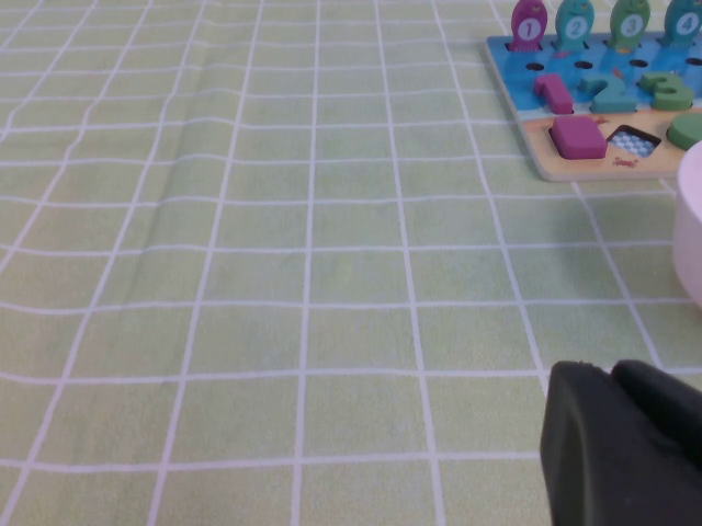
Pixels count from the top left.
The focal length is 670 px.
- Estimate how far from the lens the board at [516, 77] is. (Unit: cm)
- The camera is 50.3cm from the board at [516, 77].
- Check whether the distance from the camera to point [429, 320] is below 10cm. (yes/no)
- no
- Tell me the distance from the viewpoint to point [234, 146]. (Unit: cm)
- Somewhere near 44.9cm.
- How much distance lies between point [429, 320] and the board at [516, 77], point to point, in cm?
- The distance is about 26.4cm.
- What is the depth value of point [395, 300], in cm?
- The depth is 33.1cm.
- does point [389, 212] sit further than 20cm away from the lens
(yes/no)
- yes
